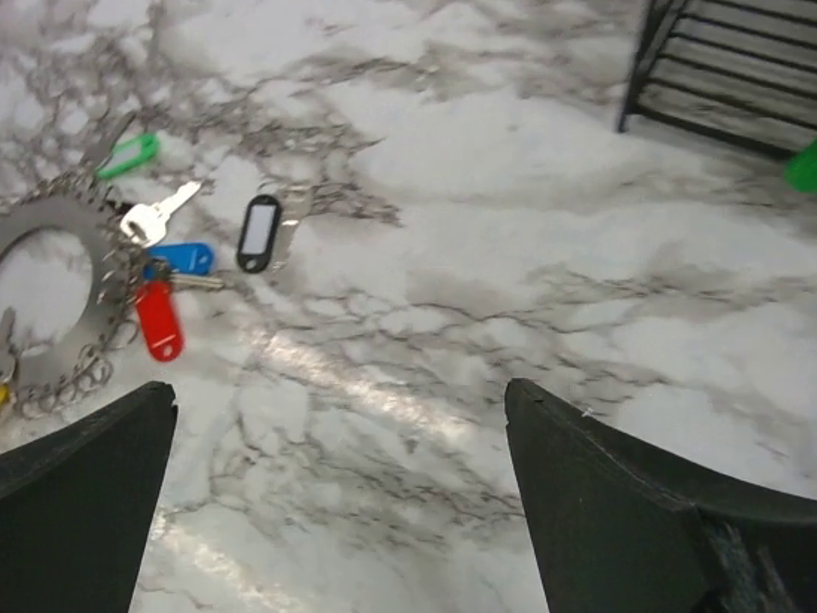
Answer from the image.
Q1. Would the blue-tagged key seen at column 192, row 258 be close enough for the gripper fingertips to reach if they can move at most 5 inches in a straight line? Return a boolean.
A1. false

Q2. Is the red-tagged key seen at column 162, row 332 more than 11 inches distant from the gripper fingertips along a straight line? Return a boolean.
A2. false

